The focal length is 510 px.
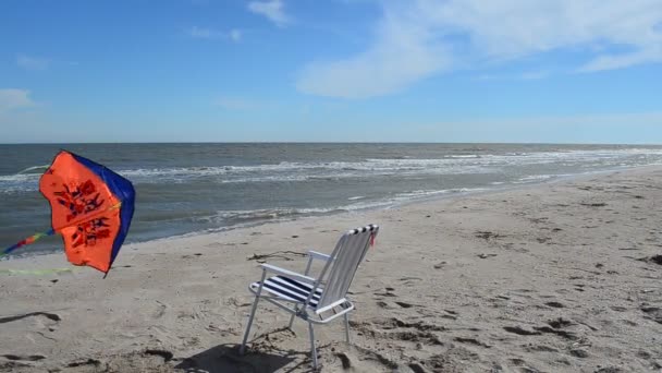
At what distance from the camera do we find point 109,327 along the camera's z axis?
413cm

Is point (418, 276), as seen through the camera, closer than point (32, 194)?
Yes

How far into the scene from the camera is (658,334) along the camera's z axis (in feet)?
12.1

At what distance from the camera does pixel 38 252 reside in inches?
299

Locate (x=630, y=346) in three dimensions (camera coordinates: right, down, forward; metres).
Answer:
(2.08, 1.11, 3.53)

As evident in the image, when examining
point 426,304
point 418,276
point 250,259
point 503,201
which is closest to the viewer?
point 426,304

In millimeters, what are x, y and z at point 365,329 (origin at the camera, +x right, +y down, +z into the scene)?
(271, 1130, 4020)

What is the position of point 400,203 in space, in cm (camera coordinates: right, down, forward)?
(185, 45, 1364)

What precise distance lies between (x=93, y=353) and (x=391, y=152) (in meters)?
58.3

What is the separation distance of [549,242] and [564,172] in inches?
807

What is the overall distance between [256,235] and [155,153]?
4495 cm

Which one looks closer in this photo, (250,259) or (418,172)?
(250,259)

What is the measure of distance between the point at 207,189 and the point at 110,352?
13.8 m

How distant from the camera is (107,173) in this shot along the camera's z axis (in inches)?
145

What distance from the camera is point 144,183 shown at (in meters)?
18.8

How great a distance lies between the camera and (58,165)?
3.66m

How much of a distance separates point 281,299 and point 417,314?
1.39 metres

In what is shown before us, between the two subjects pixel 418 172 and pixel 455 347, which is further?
pixel 418 172

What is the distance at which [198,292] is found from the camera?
16.6ft

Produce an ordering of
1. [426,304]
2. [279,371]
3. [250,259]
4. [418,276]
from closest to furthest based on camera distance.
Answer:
[279,371], [426,304], [418,276], [250,259]

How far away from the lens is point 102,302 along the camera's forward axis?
477cm

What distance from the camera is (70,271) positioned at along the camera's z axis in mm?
5941

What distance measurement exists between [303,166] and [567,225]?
2299 centimetres
